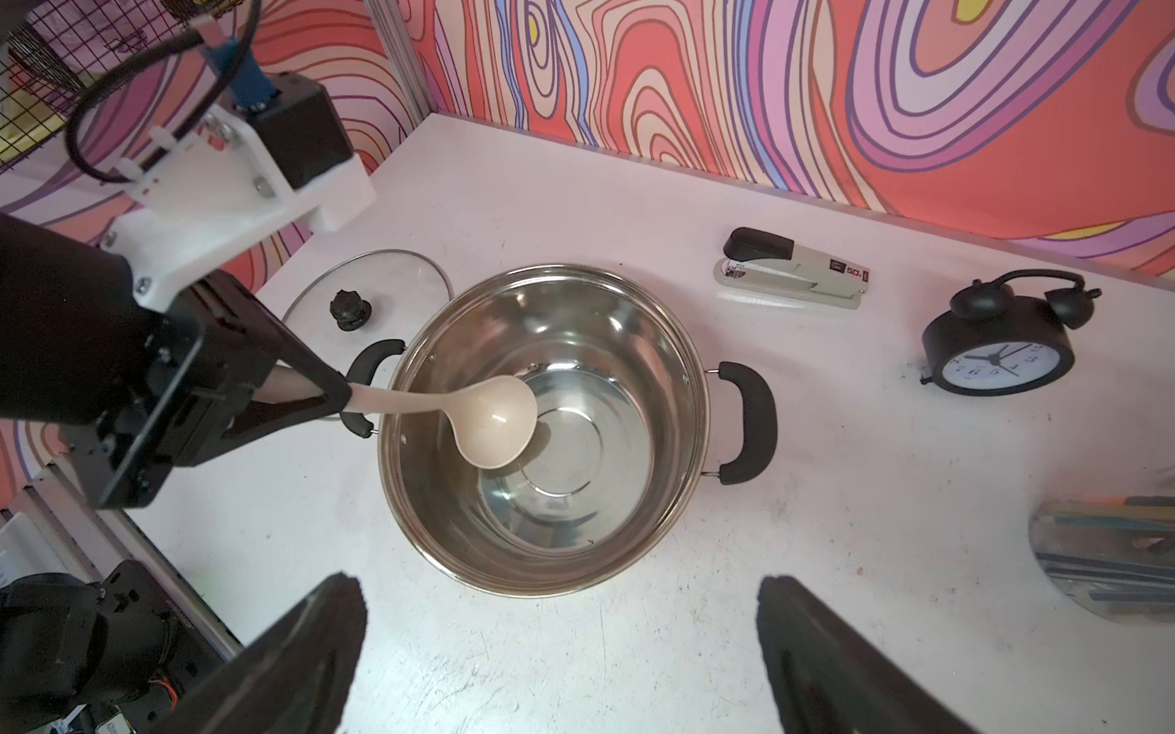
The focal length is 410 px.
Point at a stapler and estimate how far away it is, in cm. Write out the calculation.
Pixel: (768, 266)
Opposite edges: (786, 297), (798, 245)
Size in the image = sqrt((798 - 786)^2 + (297 - 245)^2) = 53 px
Actual size ≈ 5.5 cm
Depth = focal length * actual size / size in the image = 410 * 5.5 / 53 = 42.5 cm
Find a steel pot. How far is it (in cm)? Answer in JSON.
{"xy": [532, 528], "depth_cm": 39.4}
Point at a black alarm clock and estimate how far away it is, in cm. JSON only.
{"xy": [997, 347], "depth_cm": 33.7}
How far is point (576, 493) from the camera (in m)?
0.405
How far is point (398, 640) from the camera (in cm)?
36.9
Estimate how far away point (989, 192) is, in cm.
45.8
